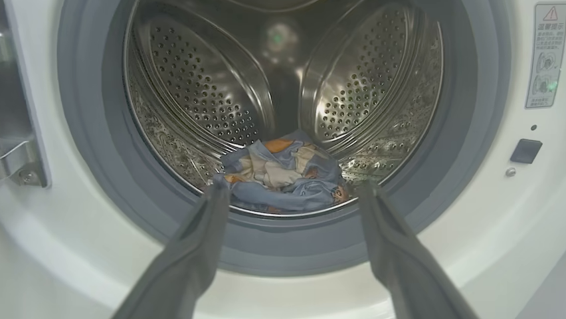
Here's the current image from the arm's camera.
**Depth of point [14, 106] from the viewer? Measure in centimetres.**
22.6 centimetres.

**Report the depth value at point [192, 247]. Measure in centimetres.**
8.1 centimetres.

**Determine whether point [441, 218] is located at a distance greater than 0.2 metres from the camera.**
Yes.

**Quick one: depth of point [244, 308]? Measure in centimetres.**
35.0 centimetres.

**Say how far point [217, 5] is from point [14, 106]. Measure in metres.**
0.385 metres.

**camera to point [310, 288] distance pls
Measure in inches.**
13.5 inches.

